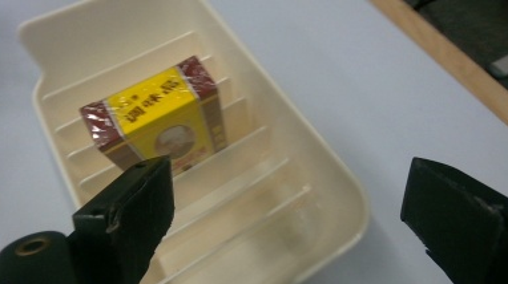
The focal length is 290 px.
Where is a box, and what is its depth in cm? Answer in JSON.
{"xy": [158, 120], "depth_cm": 12.8}
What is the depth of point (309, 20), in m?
0.334
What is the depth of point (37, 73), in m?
0.291
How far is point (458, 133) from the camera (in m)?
0.277
